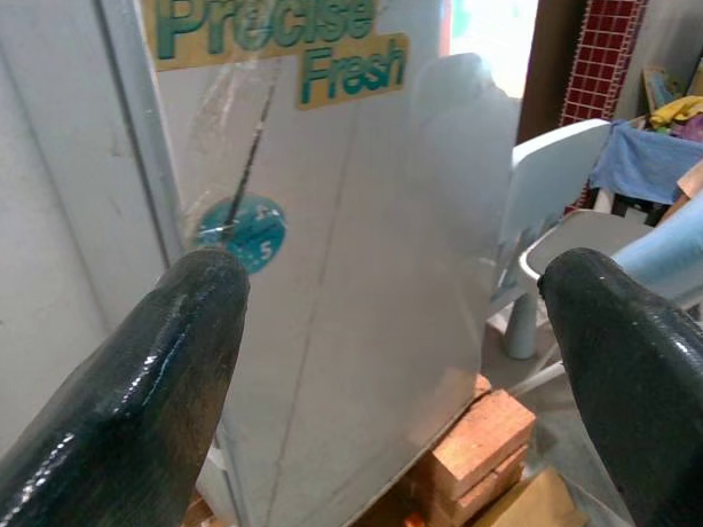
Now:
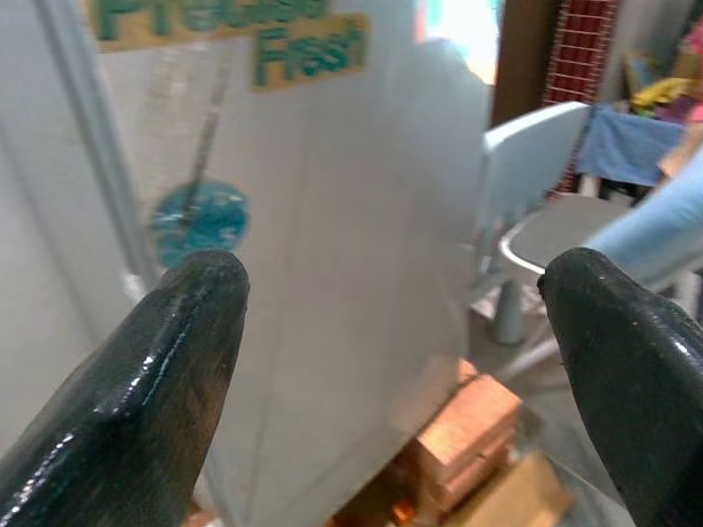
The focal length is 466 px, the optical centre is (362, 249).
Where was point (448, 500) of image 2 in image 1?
[460, 515]
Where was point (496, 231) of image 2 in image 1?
[514, 246]
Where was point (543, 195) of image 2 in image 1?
[563, 211]
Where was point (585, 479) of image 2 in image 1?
[599, 499]
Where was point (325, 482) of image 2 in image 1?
[341, 494]
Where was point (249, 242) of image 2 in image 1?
[282, 255]
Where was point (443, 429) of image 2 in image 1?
[458, 443]
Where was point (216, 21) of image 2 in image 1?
[266, 40]
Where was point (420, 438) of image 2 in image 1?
[435, 451]
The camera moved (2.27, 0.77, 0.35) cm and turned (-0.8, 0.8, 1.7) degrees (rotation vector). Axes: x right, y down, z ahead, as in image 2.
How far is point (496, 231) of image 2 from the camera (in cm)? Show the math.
Match in image 1: (514, 246)
Lens distortion: small
With the camera's turn undone = (514, 246) rotated by (0.8, -0.8, -1.7) degrees = (507, 235)
Parallax in x = 507 - 496 = 11 px
Pixels from centre = 507 - 362 = 145 px
Depth = (focal length * move right - pixels from centre * move ahead) / parallax = (466 * 2.27 - 145 * 0.35) / 11 = (1057.82 - 50.75) / 11 = 1007.07 / 11 = 91.6 cm
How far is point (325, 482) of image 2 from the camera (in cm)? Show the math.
Match in image 1: (341, 494)
Lens distortion: small
With the camera's turn undone = (341, 494) rotated by (0.8, -0.8, -1.7) degrees = (342, 487)
Parallax in x = 342 - 325 = 17 px
Pixels from centre = 342 - 362 = -20 px
Depth = (focal length * move right - pixels from centre * move ahead) / parallax = (466 * 2.27 - (-20) * 0.35) / 17 = (1057.82 - (-7)) / 17 = 1064.82 / 17 = 62.6 cm
